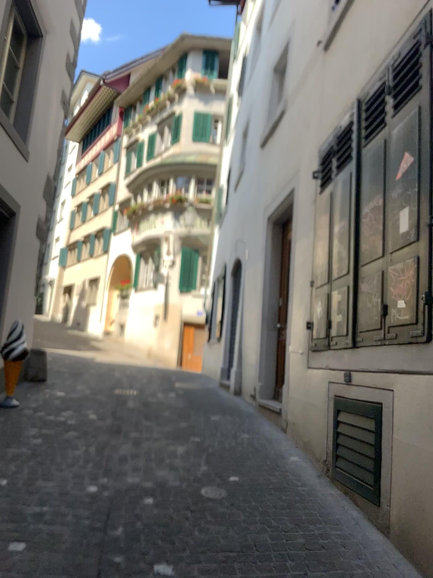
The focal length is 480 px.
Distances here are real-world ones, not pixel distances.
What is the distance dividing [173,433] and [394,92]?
3.58m

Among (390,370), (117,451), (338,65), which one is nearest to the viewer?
(390,370)

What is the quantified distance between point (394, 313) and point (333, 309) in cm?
107

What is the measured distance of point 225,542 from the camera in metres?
2.72

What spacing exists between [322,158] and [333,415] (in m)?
2.42

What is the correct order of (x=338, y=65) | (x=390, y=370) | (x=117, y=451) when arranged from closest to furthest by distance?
(x=390, y=370), (x=117, y=451), (x=338, y=65)

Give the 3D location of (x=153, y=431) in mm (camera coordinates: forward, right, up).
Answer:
(4863, -645, -1447)

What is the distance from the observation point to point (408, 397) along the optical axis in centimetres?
276

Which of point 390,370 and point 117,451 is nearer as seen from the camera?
point 390,370

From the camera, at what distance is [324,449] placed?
399 centimetres

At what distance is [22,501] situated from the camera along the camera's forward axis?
3021 millimetres

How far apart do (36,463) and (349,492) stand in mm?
2331

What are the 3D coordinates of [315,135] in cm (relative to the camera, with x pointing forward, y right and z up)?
(497, 101, 156)

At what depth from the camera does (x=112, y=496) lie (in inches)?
127

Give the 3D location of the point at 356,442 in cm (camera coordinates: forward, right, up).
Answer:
(343, 98, -110)

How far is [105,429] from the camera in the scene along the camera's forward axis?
4.80 meters

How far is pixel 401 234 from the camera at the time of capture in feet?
9.81

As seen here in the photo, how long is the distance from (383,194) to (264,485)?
7.41 ft

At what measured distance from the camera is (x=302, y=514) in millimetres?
3100

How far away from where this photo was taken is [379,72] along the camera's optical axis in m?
3.62

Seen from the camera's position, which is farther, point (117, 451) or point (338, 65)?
point (338, 65)

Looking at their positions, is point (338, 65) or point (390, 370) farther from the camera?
point (338, 65)

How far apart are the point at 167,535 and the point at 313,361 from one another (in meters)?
2.20
